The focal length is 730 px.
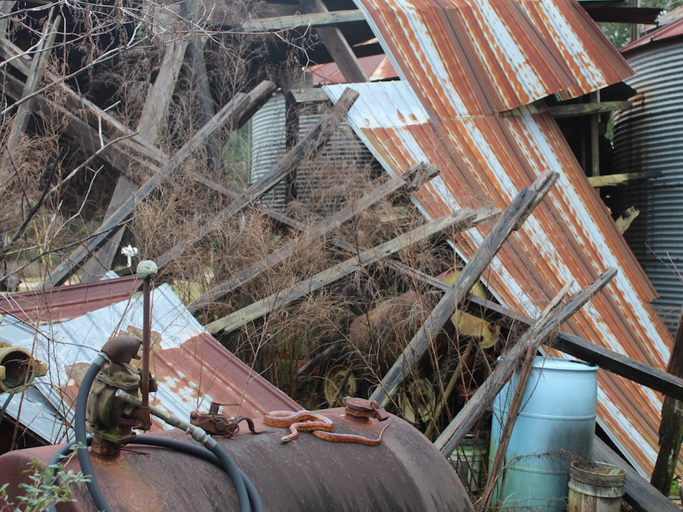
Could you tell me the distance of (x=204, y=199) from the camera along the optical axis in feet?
23.6

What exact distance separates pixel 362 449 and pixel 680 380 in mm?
3030

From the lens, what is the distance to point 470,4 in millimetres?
9293

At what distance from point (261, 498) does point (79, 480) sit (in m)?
0.62

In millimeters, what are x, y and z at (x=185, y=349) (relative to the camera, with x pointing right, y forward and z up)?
(-1095, 5135, -659)

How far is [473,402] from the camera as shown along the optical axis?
5.23 m

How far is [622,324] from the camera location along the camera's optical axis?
24.5 feet

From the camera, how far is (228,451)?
2.63 metres

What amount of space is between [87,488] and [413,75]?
6609 millimetres

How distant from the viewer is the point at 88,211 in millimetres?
10318

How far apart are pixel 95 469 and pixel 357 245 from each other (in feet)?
12.6

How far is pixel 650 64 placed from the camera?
34.5 ft

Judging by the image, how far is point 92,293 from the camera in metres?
5.39

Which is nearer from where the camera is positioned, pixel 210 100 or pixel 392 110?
pixel 392 110

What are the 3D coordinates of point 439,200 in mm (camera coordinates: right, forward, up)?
(914, 6779, 516)

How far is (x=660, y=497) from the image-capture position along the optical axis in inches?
207

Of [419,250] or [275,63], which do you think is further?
[275,63]

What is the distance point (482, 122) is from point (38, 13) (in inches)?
228

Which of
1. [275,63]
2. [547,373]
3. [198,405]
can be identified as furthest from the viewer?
[275,63]

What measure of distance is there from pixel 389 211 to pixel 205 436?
4.06 meters

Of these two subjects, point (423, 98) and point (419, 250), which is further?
point (423, 98)

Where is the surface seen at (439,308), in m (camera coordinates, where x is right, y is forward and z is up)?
(0.75, 5.50, -0.40)

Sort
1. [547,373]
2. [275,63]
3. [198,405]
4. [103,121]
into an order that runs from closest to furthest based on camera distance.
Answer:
[198,405]
[547,373]
[103,121]
[275,63]
